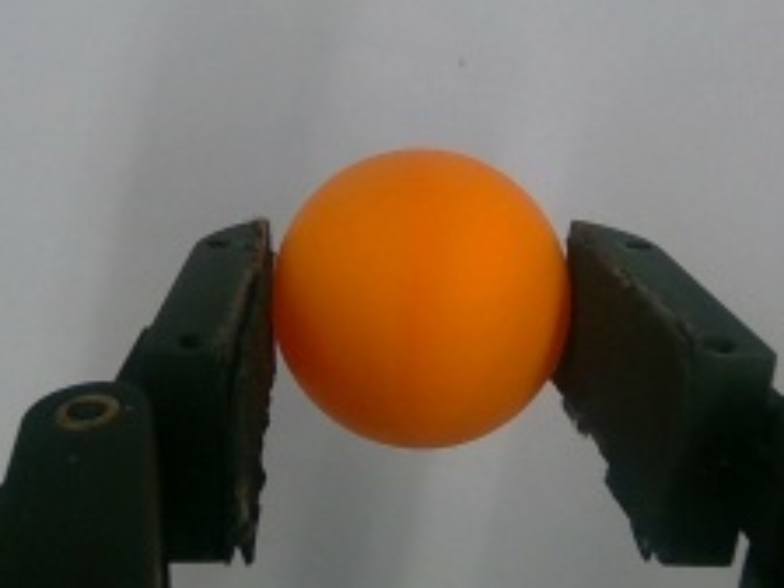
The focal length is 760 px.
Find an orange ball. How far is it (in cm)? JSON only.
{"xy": [421, 281], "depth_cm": 8.2}
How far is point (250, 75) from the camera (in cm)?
23.5
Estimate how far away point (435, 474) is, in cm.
20.6
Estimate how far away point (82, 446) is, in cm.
6.1
